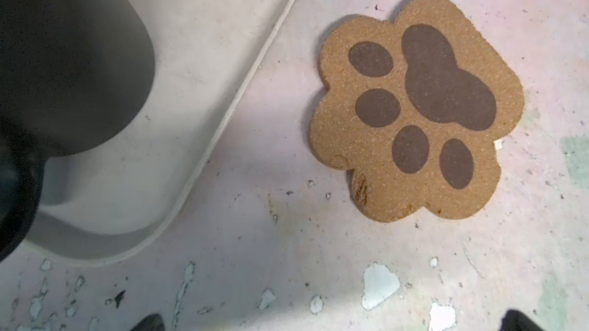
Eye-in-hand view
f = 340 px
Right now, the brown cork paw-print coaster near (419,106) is 12.1 centimetres from the gripper tips.
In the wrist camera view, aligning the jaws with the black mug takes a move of 8.0 centimetres left and 6.7 centimetres up.
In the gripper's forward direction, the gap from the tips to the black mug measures 2.0 centimetres.
